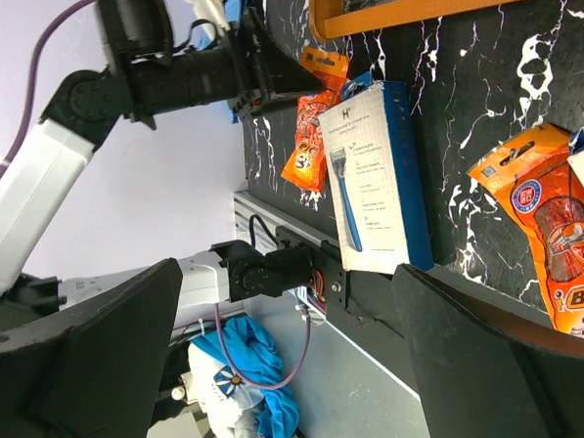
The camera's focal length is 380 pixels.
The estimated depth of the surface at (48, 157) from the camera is 342 mm.
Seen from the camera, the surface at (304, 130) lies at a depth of 510 mm.
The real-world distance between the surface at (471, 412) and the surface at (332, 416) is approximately 606 mm.
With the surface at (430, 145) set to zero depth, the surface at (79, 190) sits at 324 mm.
